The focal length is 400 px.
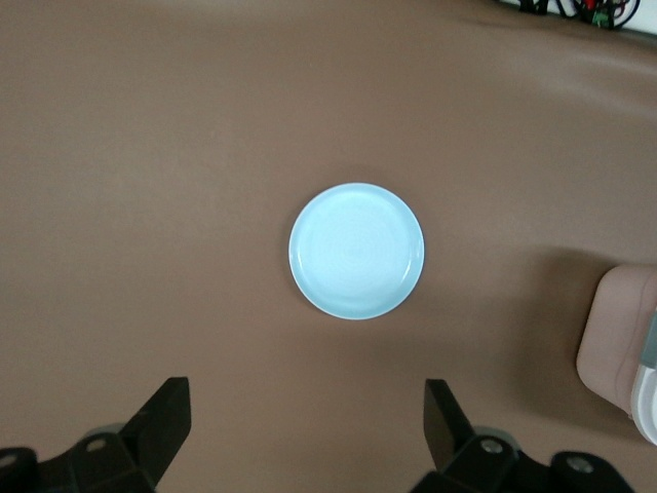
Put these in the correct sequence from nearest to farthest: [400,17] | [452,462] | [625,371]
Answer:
[452,462]
[625,371]
[400,17]

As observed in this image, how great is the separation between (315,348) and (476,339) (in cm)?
23.7

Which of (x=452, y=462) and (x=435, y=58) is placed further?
(x=435, y=58)

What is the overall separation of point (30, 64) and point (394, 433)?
2.332 feet

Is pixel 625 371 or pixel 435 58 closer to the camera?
pixel 625 371

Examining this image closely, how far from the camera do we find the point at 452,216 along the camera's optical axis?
57.4cm

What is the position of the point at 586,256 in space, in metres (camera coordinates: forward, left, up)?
(0.593, -0.383, -0.008)

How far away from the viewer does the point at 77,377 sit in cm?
53.8

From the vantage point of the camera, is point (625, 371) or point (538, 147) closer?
point (625, 371)

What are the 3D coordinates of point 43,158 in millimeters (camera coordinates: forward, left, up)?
(526, 384, 123)

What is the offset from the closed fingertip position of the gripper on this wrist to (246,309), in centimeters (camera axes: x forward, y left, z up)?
(39.0, 10.8, -1.9)

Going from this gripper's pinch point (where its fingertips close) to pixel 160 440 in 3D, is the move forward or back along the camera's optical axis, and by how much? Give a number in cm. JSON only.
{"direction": "back", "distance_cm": 3.9}

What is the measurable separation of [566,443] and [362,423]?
1.035 feet

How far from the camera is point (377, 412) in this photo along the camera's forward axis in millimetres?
575

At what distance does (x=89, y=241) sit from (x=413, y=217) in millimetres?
441

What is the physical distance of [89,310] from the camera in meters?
0.537

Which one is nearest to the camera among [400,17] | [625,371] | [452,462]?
[452,462]

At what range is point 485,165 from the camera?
576 millimetres

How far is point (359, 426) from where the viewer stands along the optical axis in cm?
57.3

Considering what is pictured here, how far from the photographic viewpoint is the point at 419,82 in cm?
56.4

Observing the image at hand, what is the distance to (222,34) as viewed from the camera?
539 mm

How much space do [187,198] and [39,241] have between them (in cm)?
20.4

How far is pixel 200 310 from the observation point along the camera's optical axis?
54.9 centimetres

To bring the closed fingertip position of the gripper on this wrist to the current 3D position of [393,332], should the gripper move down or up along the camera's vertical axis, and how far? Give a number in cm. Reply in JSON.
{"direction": "down", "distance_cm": 5.5}

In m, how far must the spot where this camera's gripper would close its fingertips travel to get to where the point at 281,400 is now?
0.429

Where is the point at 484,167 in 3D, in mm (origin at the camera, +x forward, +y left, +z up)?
(576, -221, 120)

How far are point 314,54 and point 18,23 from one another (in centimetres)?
38.7
